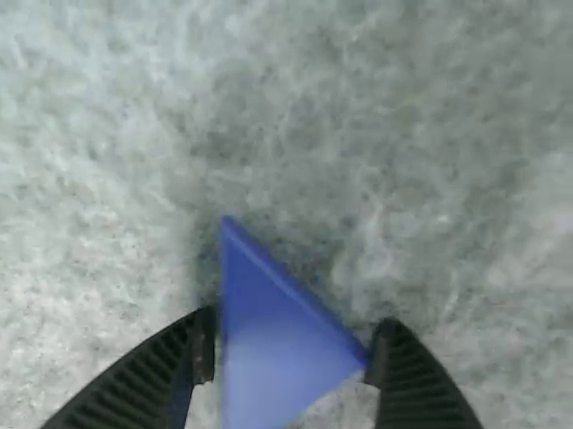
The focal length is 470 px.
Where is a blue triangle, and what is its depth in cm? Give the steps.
Location: (276, 338)
Edges: (222, 337), (355, 336)
Span in the image = sqrt((355 - 222)**2 + (337 - 336)**2) = 133 px
Real span ~ 3.3 cm
Depth = focal length * real span / span in the image = 470 * 3.3 / 133 = 11.7 cm
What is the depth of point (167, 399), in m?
0.095
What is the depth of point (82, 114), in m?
0.101
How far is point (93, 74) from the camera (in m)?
0.097
